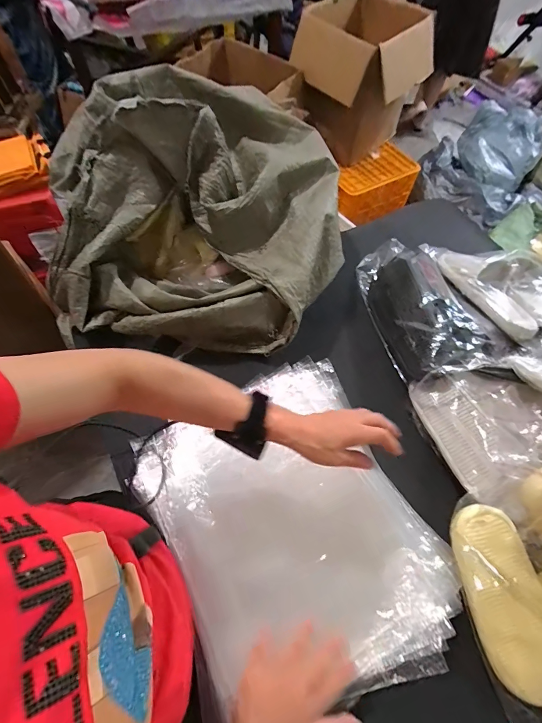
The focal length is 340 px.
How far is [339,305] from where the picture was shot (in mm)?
762

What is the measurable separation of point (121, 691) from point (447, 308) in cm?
63.3

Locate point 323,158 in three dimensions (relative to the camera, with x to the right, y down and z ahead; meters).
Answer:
(0.105, -0.408, 0.679)

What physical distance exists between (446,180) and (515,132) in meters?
0.315

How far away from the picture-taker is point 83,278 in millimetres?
583

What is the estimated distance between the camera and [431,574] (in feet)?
1.476

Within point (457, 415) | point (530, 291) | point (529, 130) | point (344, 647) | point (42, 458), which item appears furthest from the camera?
point (529, 130)

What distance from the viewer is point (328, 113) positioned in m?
1.344

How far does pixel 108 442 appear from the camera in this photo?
54.8cm

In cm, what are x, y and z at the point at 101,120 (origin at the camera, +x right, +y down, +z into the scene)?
(-28.6, -40.6, 57.0)

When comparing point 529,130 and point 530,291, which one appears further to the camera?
point 529,130

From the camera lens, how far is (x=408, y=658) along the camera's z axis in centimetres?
41.5

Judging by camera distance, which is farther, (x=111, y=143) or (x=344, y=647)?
(x=111, y=143)

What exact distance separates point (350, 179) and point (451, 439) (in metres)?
1.307

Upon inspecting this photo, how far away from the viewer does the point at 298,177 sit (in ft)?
2.157

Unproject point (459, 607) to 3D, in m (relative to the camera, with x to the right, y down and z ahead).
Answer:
(0.240, 0.313, 0.430)

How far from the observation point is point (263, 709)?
36.1 cm

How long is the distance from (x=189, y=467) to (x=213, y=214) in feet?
1.497

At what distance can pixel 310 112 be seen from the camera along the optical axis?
1.340 meters

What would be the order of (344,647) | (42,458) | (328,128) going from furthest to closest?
(328,128) → (42,458) → (344,647)

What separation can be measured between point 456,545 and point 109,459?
1.745ft

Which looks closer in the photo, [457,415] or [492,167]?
[457,415]

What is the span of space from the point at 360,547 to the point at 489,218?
169.7 centimetres
